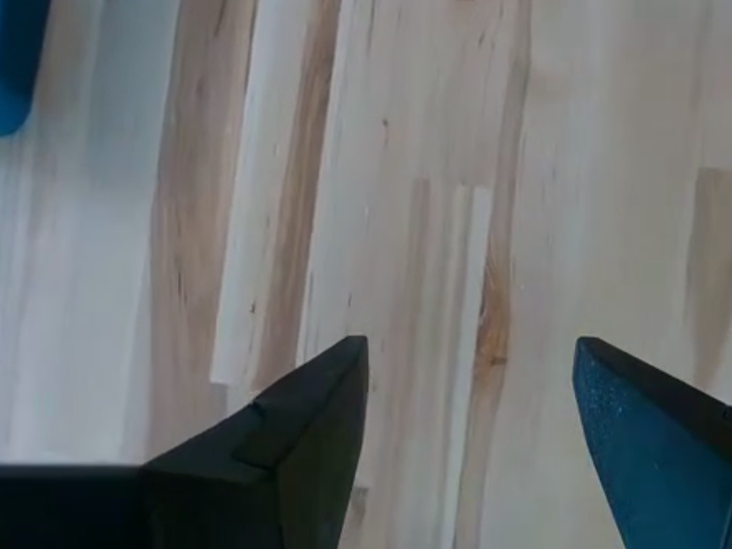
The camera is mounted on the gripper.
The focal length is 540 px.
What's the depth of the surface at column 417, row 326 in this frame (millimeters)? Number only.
262
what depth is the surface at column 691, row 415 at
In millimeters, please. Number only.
67
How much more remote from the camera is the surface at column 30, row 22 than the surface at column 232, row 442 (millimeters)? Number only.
232
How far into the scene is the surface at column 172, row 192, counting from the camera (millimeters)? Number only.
292
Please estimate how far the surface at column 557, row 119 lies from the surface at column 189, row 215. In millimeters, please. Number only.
192
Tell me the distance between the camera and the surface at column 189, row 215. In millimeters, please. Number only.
289
